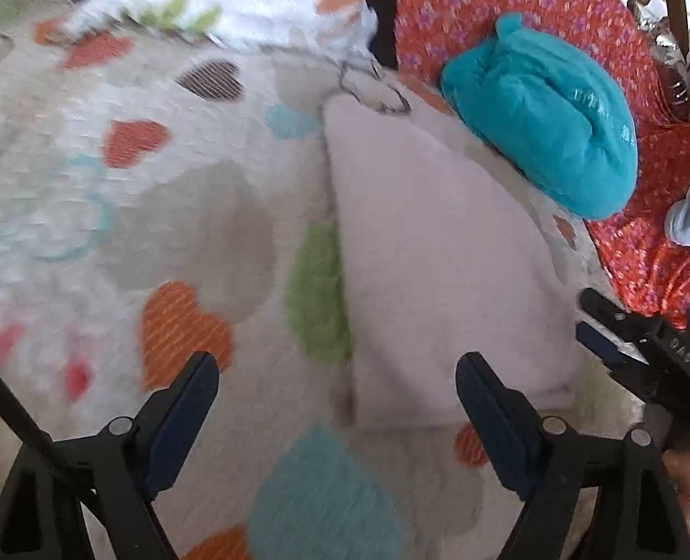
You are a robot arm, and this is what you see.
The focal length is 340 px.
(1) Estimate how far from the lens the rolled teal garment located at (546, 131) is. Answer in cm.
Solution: 36.0
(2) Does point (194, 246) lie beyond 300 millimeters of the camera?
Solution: no
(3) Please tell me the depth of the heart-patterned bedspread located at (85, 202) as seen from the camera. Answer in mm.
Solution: 174
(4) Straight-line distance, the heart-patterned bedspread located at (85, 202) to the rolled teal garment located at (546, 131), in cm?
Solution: 50.4
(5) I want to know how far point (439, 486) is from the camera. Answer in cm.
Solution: 17.0
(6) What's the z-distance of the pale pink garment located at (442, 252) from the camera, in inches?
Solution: 8.8
